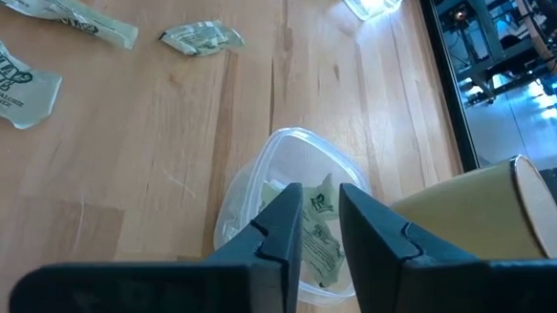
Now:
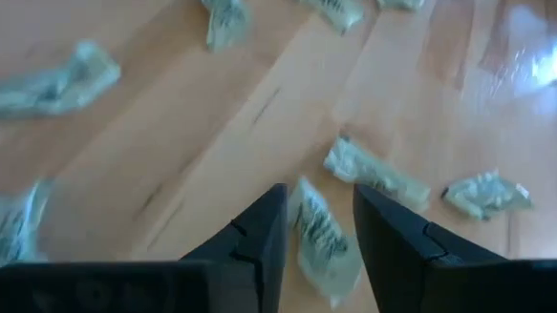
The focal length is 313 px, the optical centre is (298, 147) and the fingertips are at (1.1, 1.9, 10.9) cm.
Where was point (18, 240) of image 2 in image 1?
out of view
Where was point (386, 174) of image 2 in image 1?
[85, 13]
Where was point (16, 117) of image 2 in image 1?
out of view
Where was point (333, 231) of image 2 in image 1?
[12, 63]
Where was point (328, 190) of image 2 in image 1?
[6, 31]
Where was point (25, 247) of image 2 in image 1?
out of view
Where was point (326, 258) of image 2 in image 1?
[6, 88]
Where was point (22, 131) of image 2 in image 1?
out of view
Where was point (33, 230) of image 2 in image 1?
out of view
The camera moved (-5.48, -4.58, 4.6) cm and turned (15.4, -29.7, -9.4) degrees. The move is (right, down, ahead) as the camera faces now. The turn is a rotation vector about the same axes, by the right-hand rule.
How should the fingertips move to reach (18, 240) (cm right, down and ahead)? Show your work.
In image 1: out of view, so can't triangulate
Estimated depth ≈ 10.6 cm
Right of the camera = (x - centre x) × depth / focal length = (18 - 298) × 10.6 / 313 = -9.5 cm
Down from the camera = (y - centre y) × depth / focal length = (240 - 147) × 10.6 / 313 = 3.1 cm
Offset = (right, down, depth) - fingertips = (-9.5, 3.1, 10.6) - (1.1, 1.9, 10.9) = (-10.6, 1.2, -0.3) cm
Would closing now pinch that exact spot? no
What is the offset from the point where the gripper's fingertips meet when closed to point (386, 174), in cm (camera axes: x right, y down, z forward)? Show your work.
In image 1: (85, 13)
Lens distortion: small
Without the rotation = (85, 13) rotated by (-15.4, 29.7, 9.4) degrees = (293, 104)
Shift in x = 293 - 386 = -93 px
Pixels from centre = 293 - 298 = -5 px
Depth = (focal length × move right - pixels from centre × move ahead) / shift = (313 × (-5.48) - (-5) × 4.6) / (-93) = (-1715.24 - (-23)) / (-93) = -1692.24 / (-93) = 18.2 cm
Right of the camera = (x - centre x) × depth / focal length = (386 - 298) × 18.2 / 313 = 5.1 cm
Down from the camera = (y - centre y) × depth / focal length = (174 - 147) × 18.2 / 313 = 1.6 cm
Offset = (right, down, depth) - fingertips = (5.1, 1.6, 18.2) - (1.1, 1.9, 10.9) = (4.0, -0.3, 7.3) cm
Would closing now pinch that exact spot? no
